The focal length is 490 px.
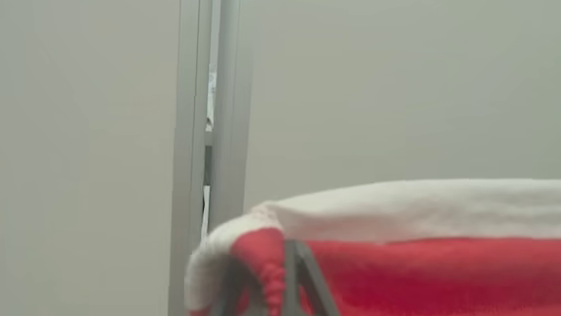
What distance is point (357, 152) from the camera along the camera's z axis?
55.9cm

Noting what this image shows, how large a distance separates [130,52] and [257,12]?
0.133 m

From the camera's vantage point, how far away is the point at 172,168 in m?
0.487

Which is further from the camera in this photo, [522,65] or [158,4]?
[522,65]

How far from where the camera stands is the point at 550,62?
632 mm

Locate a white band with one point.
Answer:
[508,209]

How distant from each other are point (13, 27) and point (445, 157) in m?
0.479

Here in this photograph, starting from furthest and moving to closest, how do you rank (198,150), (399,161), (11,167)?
(399,161)
(198,150)
(11,167)

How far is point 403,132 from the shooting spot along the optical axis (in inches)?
22.73

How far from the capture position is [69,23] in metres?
0.442

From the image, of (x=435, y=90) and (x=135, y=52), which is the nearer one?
(x=135, y=52)

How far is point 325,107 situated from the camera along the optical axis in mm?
542

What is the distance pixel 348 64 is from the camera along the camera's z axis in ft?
1.790

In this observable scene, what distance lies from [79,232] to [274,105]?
0.232 m

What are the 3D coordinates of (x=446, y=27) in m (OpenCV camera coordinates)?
(0.193, -0.150, 0.580)

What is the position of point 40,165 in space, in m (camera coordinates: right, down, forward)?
(-0.215, 0.007, 0.436)

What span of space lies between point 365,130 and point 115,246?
29.9 centimetres

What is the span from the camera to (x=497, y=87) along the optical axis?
613mm
